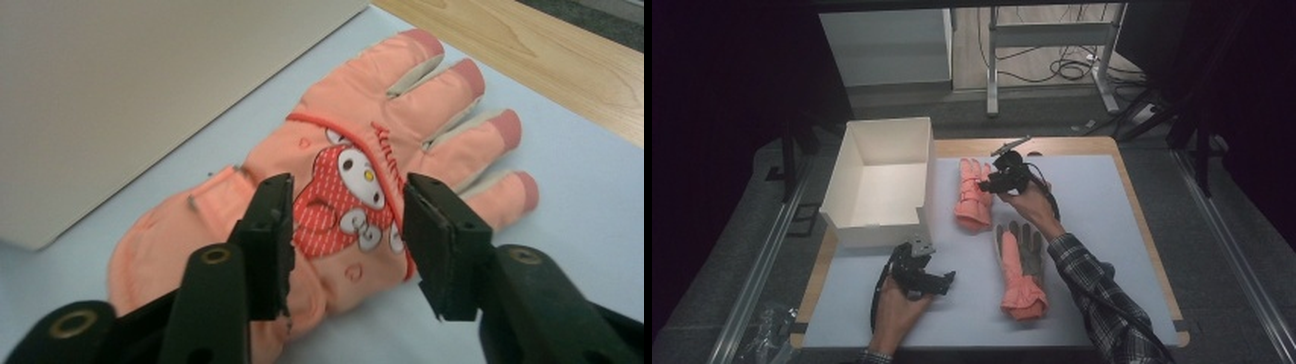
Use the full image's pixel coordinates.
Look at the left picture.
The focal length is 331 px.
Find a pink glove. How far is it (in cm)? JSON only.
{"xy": [357, 188], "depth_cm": 13.3}
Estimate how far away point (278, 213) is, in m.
0.081
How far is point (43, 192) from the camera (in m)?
0.174
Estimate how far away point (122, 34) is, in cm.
15.6
